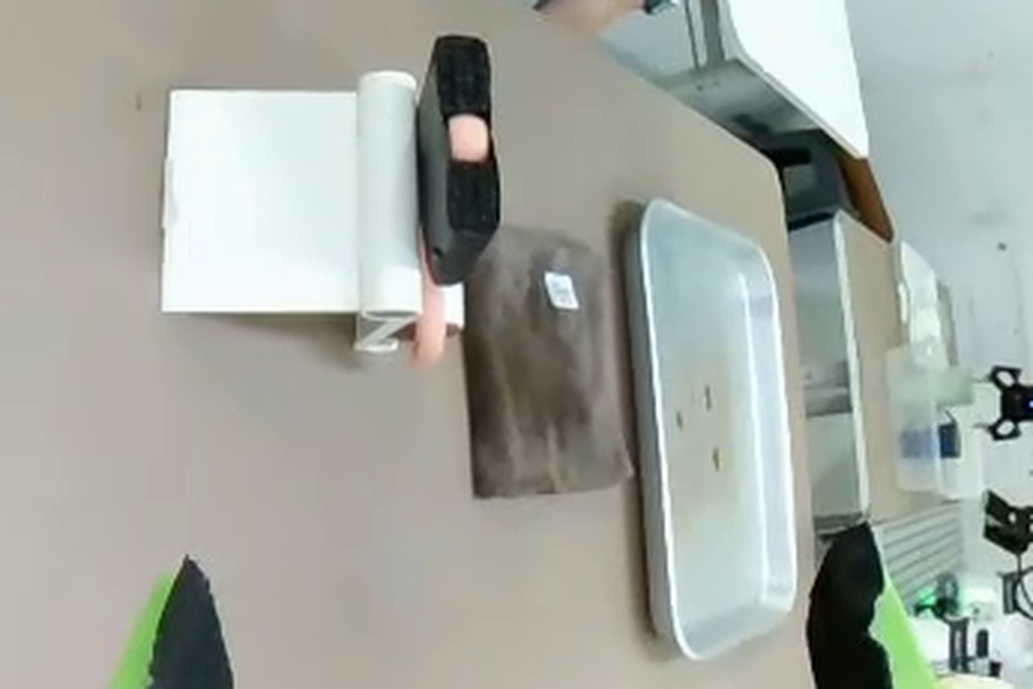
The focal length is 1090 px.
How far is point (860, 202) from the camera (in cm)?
358.0
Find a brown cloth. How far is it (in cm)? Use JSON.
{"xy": [537, 343], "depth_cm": 68.5}
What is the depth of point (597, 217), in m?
0.808
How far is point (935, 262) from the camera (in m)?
3.616
